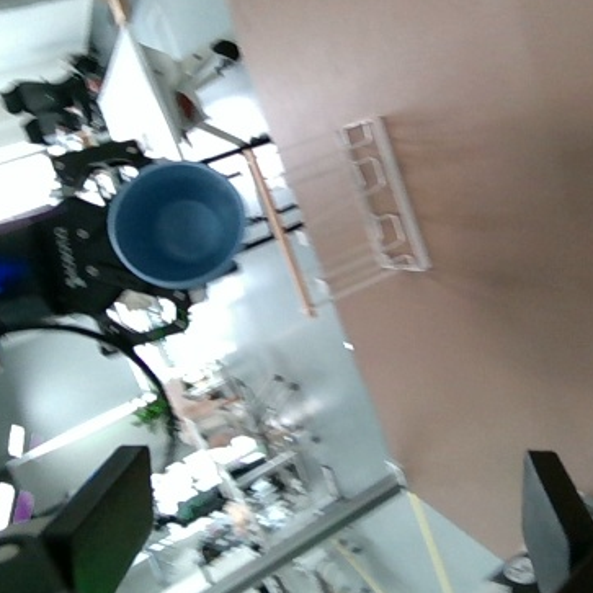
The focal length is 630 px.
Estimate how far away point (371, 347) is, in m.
1.251
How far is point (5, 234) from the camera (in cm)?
35.0
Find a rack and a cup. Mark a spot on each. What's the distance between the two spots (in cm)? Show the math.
Rack: at (371, 218), depth: about 100.4 cm
Cup: at (180, 224), depth: about 36.1 cm
Difference in the image plane: about 9.8 cm
Depth difference = 100.4 - 36.1 = 64.3 cm
Distance = sqrt(difference in the image plane^2 + depth difference^2) = sqrt(9.8^2 + 64.3^2) = 65.0 cm
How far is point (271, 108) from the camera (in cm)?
122.8
